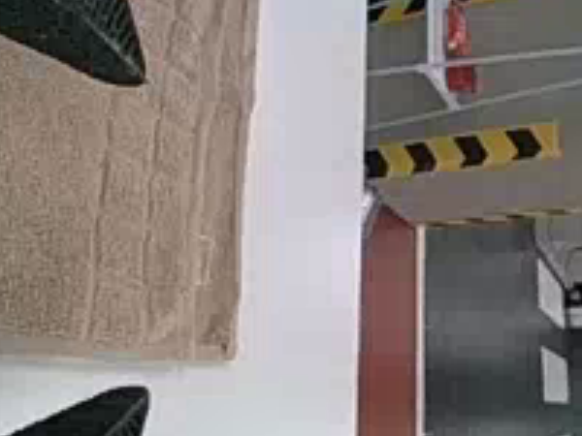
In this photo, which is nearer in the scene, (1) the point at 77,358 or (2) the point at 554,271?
(1) the point at 77,358

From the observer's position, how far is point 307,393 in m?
0.454

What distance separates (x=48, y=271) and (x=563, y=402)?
7858 mm

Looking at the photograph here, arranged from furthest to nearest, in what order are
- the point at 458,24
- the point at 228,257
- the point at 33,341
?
the point at 458,24, the point at 228,257, the point at 33,341

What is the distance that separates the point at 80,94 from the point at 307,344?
0.791 ft

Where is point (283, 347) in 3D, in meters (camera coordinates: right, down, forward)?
(-0.004, 0.088, 0.434)

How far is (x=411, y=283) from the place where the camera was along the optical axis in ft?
10.164

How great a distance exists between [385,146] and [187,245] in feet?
6.711

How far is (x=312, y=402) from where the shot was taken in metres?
0.461

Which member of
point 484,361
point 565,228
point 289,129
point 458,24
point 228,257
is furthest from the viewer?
point 565,228

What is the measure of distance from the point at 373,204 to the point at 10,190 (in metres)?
2.030

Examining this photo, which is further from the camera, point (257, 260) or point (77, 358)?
point (257, 260)

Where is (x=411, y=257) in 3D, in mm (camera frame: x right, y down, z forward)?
(610, 198, 3123)

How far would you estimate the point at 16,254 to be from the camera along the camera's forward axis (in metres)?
0.267

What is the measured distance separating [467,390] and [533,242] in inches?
121.25

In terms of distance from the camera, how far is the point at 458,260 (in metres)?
3.825

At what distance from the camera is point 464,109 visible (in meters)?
2.131

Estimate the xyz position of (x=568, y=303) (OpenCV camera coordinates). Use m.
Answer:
(3.954, 1.226, 8.493)

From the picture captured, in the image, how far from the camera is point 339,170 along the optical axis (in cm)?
53.0

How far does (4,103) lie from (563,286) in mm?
8554

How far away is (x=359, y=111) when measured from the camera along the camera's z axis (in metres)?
0.577

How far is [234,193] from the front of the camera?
1.268 feet

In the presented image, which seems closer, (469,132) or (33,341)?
(33,341)
